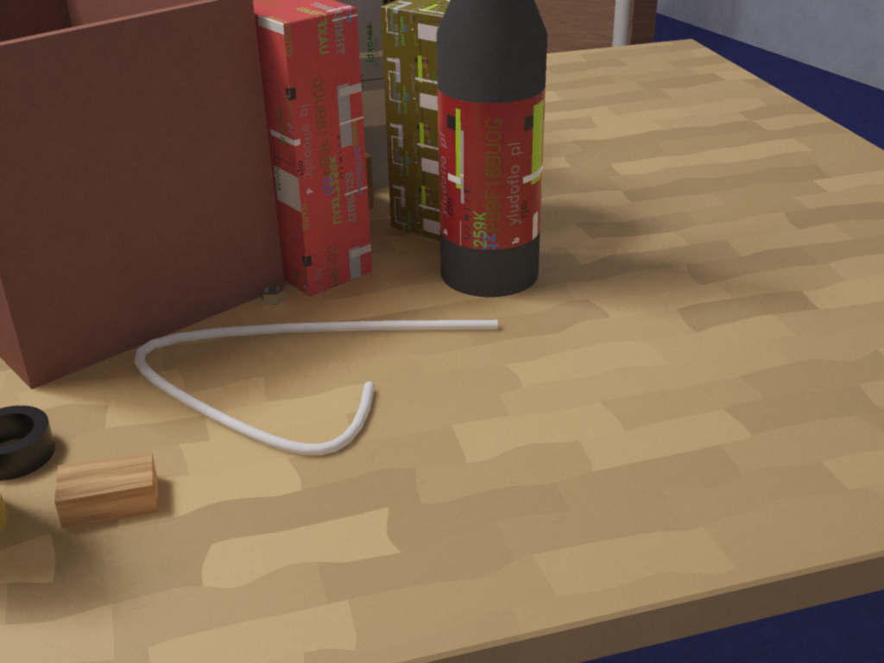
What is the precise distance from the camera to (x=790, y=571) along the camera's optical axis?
0.525 m

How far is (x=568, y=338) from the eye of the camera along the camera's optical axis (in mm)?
717

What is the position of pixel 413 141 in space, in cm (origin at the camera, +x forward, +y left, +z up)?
(81.5, 2.3, 15.1)

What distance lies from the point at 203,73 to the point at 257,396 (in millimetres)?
213

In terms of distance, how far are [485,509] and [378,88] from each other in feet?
1.489

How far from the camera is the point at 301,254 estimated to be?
0.757 metres

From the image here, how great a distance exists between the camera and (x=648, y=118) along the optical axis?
1.082 m

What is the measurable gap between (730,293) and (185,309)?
0.400 meters

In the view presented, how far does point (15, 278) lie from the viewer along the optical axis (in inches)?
25.09

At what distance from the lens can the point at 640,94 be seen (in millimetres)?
1147

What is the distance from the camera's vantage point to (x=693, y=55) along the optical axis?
126.6 centimetres

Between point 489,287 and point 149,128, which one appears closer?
point 149,128

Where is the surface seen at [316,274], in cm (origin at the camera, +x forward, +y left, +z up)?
(76.7, 9.4, 4.2)

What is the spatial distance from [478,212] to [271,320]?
0.169 metres

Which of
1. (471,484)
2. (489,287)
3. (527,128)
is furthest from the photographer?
(489,287)

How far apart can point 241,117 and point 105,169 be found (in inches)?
4.00

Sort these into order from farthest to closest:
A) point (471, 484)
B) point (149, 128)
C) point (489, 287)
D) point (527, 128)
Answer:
point (489, 287)
point (527, 128)
point (149, 128)
point (471, 484)

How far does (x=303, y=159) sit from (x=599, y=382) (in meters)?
0.256

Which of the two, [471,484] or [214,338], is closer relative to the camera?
[471,484]

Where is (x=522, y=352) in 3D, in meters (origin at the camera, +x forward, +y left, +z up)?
(0.703, -0.055, -0.014)

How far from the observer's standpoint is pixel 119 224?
671mm

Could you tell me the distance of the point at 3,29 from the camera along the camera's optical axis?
2.814 ft
